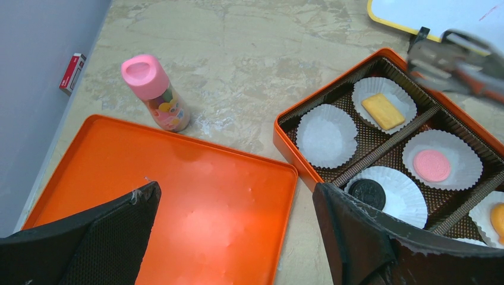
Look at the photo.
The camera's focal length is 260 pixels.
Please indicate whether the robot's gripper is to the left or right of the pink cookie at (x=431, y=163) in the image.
left
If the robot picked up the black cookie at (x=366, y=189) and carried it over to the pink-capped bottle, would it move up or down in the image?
up
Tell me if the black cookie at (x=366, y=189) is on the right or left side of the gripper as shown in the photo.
right
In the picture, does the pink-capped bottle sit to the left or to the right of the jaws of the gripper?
left
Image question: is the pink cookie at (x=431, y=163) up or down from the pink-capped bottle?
down
